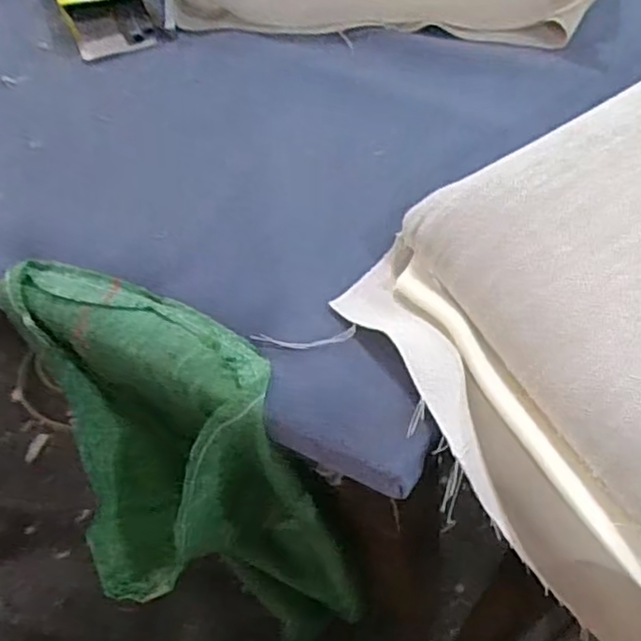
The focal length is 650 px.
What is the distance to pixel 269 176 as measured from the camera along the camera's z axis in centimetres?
57.1

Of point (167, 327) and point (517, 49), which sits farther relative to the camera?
point (517, 49)

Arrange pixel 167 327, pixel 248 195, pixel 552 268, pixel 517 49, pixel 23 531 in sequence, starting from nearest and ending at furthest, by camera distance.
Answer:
pixel 552 268 < pixel 167 327 < pixel 248 195 < pixel 517 49 < pixel 23 531

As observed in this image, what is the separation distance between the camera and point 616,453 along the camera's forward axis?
367 mm

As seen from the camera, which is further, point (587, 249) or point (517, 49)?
point (517, 49)

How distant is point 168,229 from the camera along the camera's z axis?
1.856 ft

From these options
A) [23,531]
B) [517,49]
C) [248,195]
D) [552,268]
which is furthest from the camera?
[23,531]

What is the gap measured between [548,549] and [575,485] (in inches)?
2.30

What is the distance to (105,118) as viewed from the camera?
65.4 cm

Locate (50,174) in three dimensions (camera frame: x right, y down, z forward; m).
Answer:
(-0.216, -0.113, 0.607)

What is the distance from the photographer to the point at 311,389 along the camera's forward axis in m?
0.45

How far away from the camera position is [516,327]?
16.53 inches

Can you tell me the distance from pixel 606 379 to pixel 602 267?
79 mm

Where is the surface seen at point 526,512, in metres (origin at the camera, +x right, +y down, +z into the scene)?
(0.142, 0.132, 0.418)

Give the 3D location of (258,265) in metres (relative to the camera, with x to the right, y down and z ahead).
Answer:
(-0.043, -0.038, 0.525)

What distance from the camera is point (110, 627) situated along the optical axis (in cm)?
119.2

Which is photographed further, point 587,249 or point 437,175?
point 437,175

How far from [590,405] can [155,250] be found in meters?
0.36

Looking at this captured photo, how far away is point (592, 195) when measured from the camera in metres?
0.44

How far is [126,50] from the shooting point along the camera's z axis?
72.6 centimetres

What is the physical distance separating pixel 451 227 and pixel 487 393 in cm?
11.8

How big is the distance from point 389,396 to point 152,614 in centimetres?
97.5

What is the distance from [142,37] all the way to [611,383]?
0.58m
